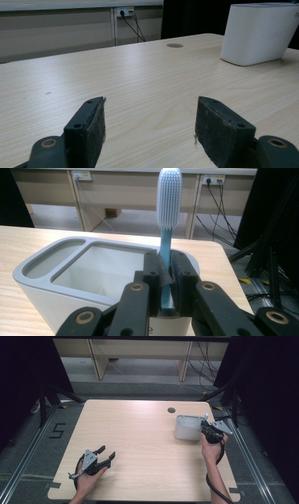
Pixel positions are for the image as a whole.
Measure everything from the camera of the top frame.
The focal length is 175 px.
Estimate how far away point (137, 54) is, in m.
0.429
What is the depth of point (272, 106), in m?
0.235
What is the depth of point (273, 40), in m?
0.350
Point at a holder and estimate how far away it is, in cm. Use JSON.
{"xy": [259, 34], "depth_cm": 32.5}
